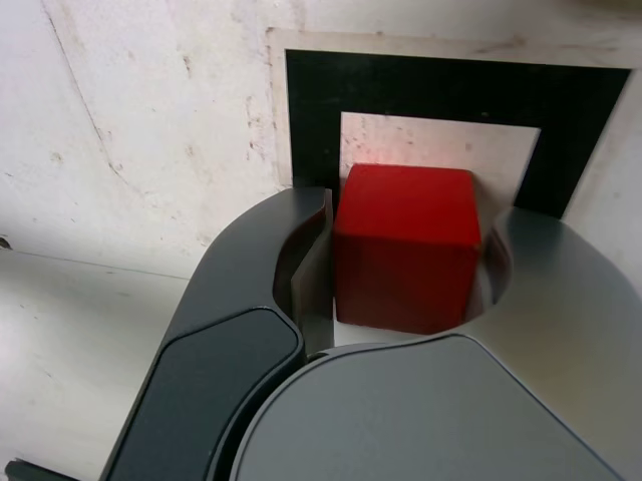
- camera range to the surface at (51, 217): 18.7 cm
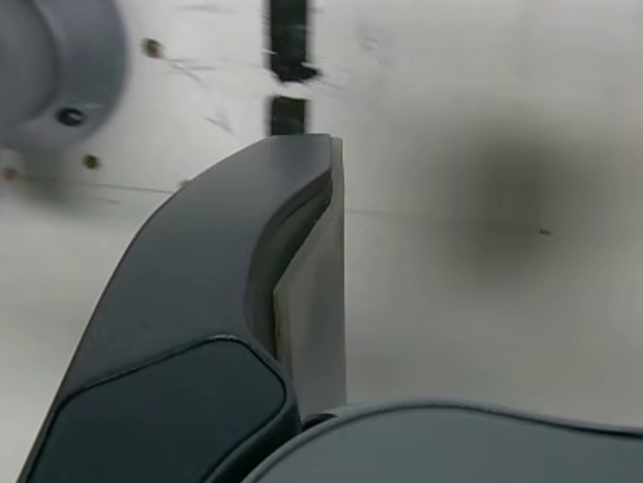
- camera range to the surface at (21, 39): 25.6 cm
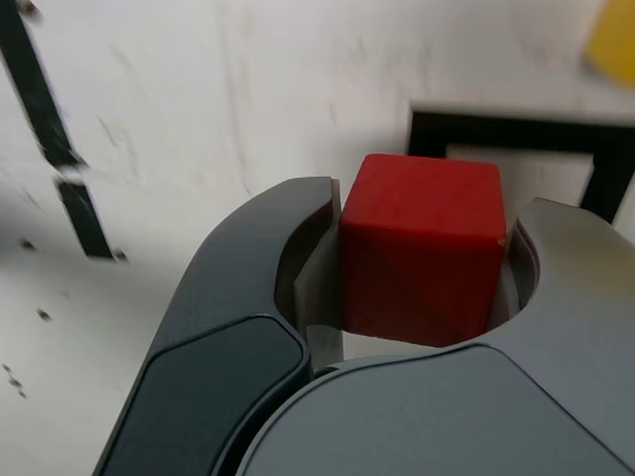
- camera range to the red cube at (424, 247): 10.6 cm
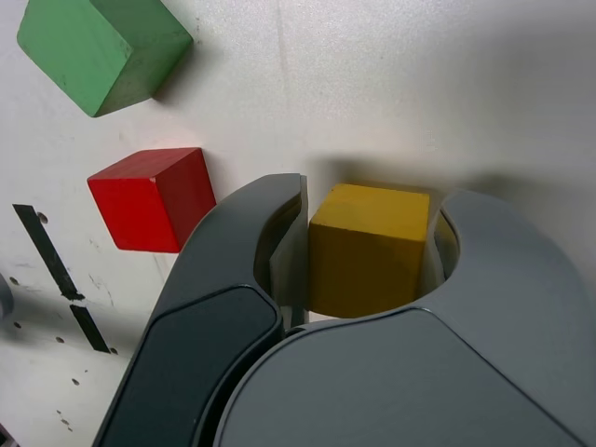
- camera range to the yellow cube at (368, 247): 11.6 cm
